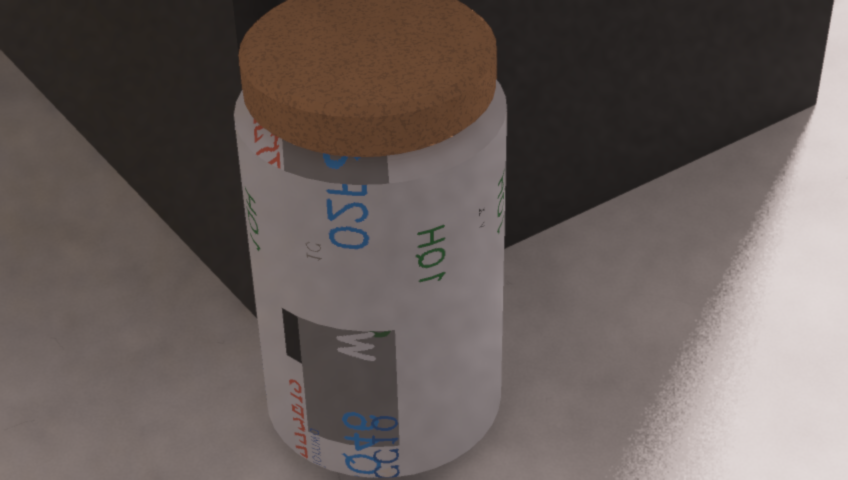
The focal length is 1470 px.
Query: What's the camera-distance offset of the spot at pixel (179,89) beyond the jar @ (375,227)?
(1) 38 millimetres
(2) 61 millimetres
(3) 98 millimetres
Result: 3
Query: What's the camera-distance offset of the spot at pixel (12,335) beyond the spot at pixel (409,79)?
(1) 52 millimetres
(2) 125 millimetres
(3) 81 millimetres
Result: 2
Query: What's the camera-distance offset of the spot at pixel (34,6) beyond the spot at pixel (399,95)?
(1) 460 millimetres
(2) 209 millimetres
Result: 2
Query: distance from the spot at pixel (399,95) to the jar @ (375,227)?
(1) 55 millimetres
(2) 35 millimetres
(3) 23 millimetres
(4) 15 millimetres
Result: 2
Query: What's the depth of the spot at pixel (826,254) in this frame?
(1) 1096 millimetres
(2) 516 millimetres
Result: 2
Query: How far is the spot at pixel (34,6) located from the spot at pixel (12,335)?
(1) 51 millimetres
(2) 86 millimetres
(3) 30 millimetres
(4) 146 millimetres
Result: 4
